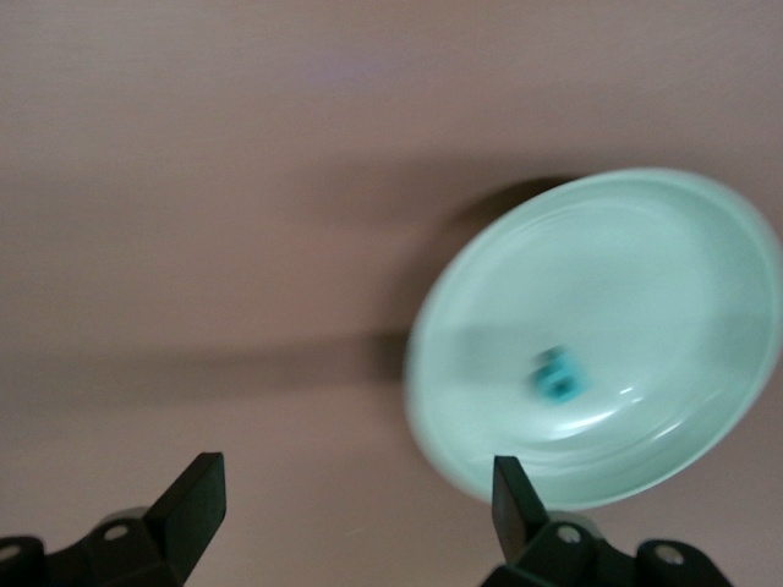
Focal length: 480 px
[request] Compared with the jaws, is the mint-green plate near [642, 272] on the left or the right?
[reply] right
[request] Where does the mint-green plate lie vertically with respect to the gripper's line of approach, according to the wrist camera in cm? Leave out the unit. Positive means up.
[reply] +6.2
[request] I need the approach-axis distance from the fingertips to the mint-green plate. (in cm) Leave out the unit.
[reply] 9.1
